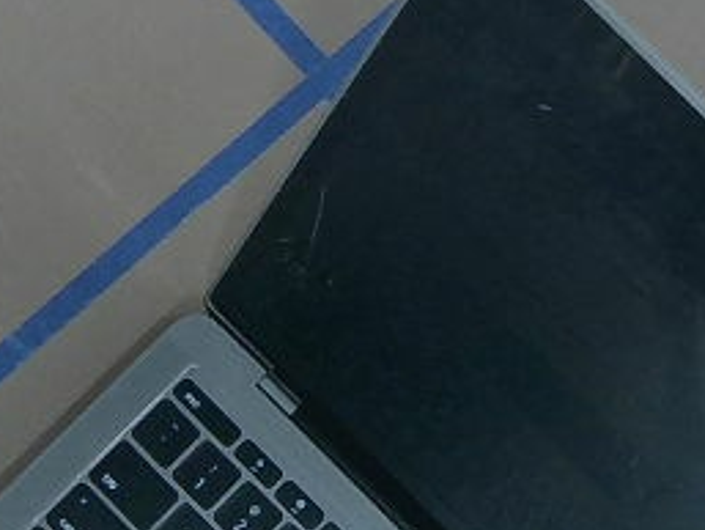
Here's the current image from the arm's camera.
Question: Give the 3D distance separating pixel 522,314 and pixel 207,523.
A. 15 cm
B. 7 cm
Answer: A

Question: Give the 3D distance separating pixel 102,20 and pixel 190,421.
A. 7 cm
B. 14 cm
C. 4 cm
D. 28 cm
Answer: B

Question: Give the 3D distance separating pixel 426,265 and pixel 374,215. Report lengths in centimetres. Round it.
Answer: 2 cm

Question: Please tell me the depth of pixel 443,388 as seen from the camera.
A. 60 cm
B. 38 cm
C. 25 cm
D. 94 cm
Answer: B

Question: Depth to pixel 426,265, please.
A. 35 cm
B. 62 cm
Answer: A

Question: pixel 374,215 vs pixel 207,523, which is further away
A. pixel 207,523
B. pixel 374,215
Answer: A

